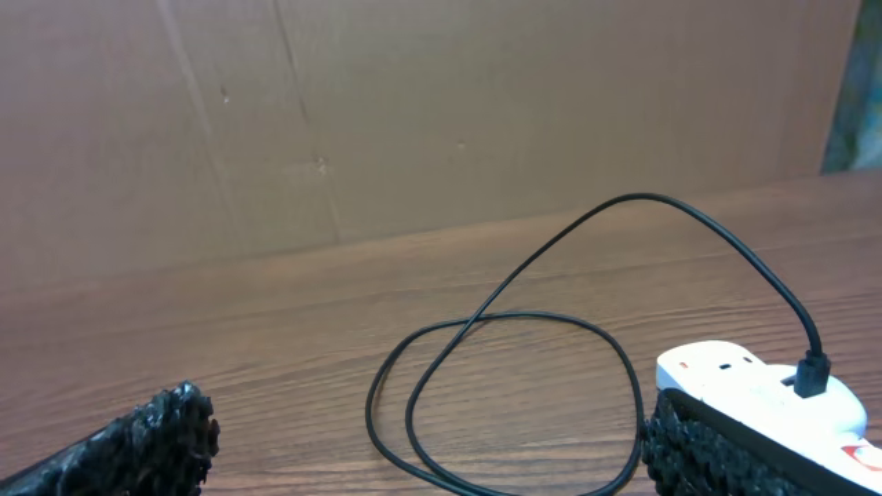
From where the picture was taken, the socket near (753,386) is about 9 inches away.
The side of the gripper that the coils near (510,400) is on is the right.
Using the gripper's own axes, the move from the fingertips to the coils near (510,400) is 2 inches right, 7 inches down and 7 inches forward.
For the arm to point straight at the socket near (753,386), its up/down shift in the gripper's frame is 4 inches down.
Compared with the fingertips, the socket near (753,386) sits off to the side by 7 inches right.
